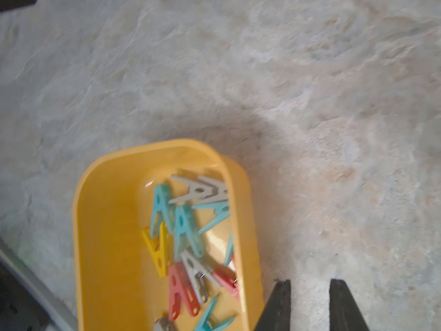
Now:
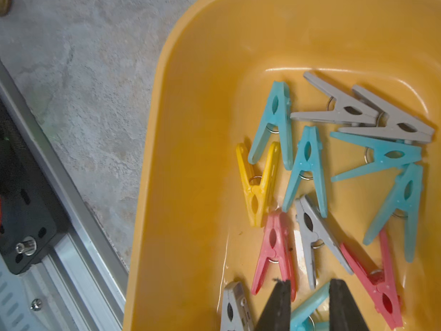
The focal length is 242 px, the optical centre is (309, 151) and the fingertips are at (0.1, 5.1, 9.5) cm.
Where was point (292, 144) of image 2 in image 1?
[173, 219]
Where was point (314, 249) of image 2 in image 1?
[201, 278]
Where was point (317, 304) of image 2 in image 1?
[209, 311]
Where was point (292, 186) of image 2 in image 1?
[177, 244]
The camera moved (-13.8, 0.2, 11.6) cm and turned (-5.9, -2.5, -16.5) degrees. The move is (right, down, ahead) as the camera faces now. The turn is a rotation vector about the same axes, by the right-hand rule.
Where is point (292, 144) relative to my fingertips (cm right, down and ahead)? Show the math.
In image 1: (173, 219)
Lens distortion: small
Without the rotation = (173, 219) rotated by (5.9, 2.5, 16.5) degrees = (179, 154)
Shift in x = 179 - 292 = -113 px
Pixels from centre = 179 - 309 = -130 px
Depth = (focal length × move right - pixels from centre × move ahead) / shift = (242 × (-13.8) - (-130) × 11.6) / (-113) = (-3339.6 - (-1508)) / (-113) = -1831.6 / (-113) = 16.2 cm
Right of the camera = (x - centre x) × depth / focal length = (292 - 309) × 16.2 / 242 = -1.1 cm
Down from the camera = (y - centre y) × depth / focal length = (144 - 151) × 16.2 / 242 = -0.5 cm
From the fingertips = (right, down, depth) - fingertips = (-1.1, -0.5, 16.2) - (0.1, 5.1, 9.5) = (-1.2, -5.6, 6.7) cm
Would closing now pinch that exact spot? no
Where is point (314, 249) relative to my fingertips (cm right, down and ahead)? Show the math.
In image 1: (201, 278)
Lens distortion: small
Without the rotation = (201, 278) rotated by (5.9, 2.5, 16.5) degrees = (191, 214)
Shift in x = 191 - 314 = -123 px
Pixels from centre = 191 - 309 = -118 px
Depth = (focal length × move right - pixels from centre × move ahead) / shift = (242 × (-13.8) - (-118) × 11.6) / (-123) = (-3339.6 - (-1368.8)) / (-123) = -1970.8 / (-123) = 16.0 cm
Right of the camera ≈ 0.3 cm
Down from the camera ≈ 6.0 cm
From the fingertips = (right, down, depth) - fingertips = (0.3, 6.0, 16.0) - (0.1, 5.1, 9.5) = (0.2, 0.9, 6.5) cm
Would closing now pinch that exact spot? no
